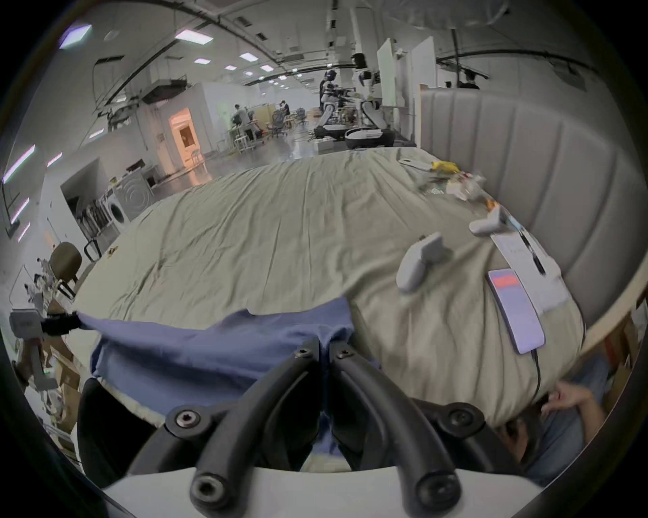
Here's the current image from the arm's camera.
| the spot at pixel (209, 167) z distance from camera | 414.5 centimetres |
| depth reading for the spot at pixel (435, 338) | 22.1 centimetres |
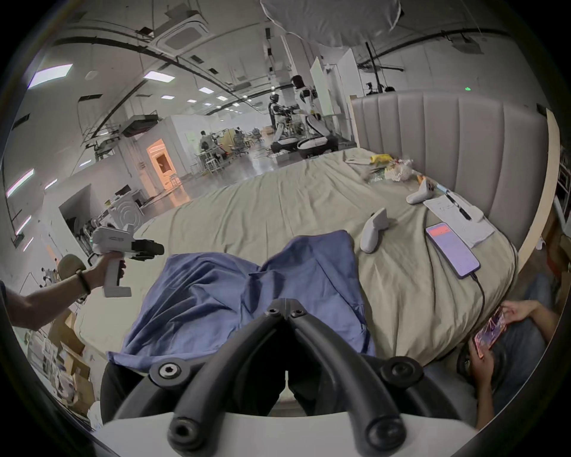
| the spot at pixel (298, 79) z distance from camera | 210.6 centimetres |
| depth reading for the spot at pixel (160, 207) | 412.1 centimetres |
